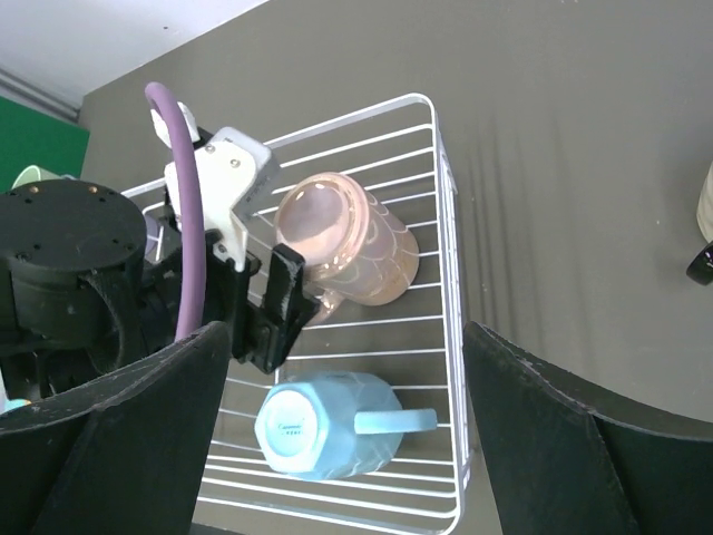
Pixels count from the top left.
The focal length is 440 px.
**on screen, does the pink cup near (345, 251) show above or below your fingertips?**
Above.

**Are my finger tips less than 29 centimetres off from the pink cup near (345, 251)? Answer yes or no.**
Yes.

